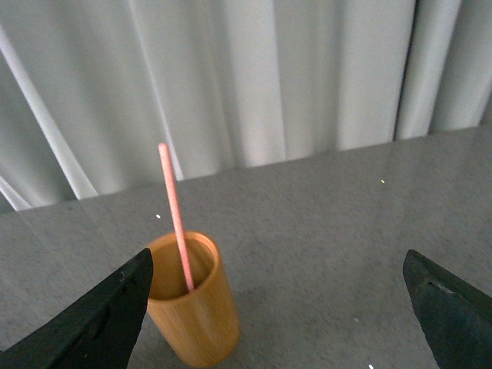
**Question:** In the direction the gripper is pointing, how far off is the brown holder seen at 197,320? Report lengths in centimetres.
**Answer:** 10 centimetres

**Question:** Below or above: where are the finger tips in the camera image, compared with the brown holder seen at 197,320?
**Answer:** above

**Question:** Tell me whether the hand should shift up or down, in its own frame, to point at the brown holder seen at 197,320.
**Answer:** down

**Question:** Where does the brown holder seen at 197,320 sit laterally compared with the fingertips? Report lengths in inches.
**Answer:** 2 inches to the left

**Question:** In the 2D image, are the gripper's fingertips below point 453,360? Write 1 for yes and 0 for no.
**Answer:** 0

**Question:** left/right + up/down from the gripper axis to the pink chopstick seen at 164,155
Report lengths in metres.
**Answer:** 0.08 metres to the left, 0.05 metres down

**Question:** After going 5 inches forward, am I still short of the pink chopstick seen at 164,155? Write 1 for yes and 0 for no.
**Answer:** 1

